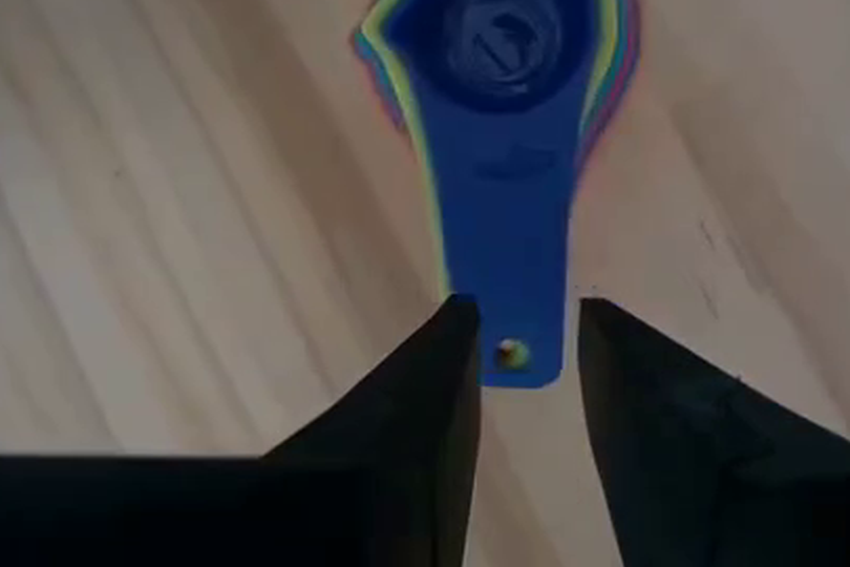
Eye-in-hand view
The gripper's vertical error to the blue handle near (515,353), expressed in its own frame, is 1.8 inches down.
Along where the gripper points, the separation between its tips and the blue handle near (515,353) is 2.7 inches.
